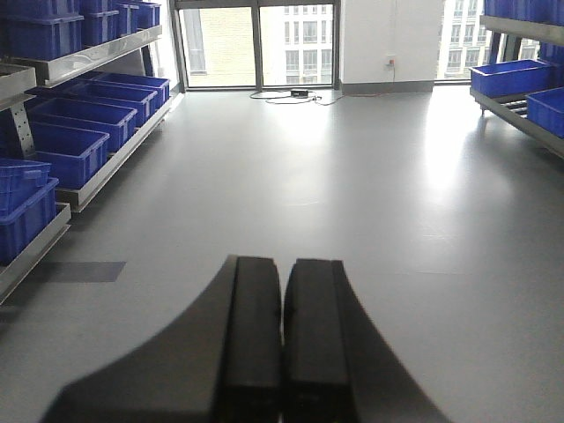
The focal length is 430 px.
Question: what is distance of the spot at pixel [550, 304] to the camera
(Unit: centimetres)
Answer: Roughly 142.3 cm.

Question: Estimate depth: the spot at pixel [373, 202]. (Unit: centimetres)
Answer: It's about 216.7 cm away.

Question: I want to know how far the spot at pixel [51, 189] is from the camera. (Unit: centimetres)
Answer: It's about 161.0 cm away.

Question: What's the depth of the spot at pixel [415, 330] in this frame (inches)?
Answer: The camera is 53.2 in from the spot at pixel [415, 330].

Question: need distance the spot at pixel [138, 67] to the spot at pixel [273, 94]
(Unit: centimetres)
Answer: Best guess: 147.1 cm.

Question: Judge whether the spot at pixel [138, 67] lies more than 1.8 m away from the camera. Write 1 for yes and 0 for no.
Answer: 1

